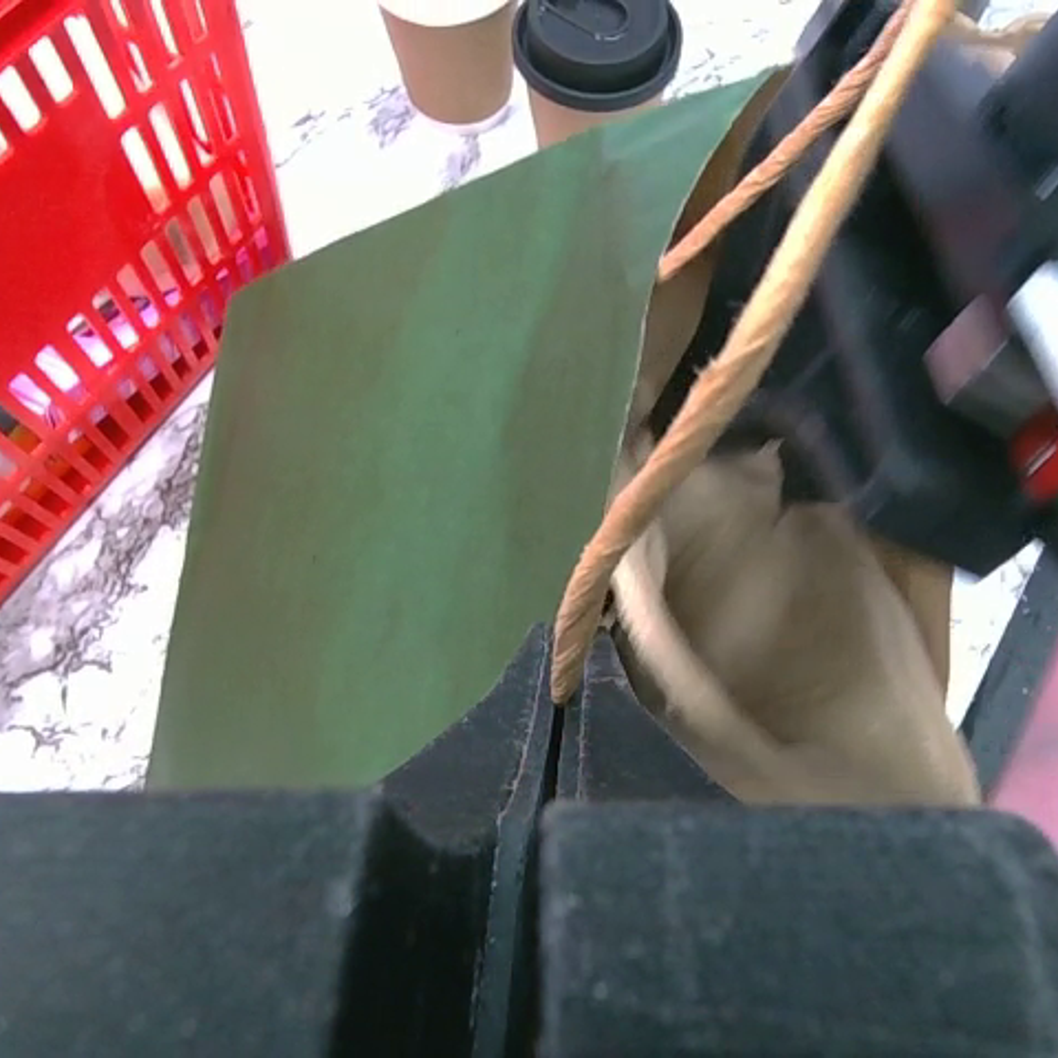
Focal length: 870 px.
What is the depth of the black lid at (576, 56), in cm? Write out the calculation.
Physical span ≈ 8.4 cm
Opposite edges: (514, 56), (677, 56)
Apparent span = 677 - 514 = 163 px
Distance = focal length * physical span / apparent span = 870 * 8.4 / 163 = 44.8 cm
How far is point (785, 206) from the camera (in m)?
0.145
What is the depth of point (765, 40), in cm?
57.6
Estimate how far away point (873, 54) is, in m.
0.128
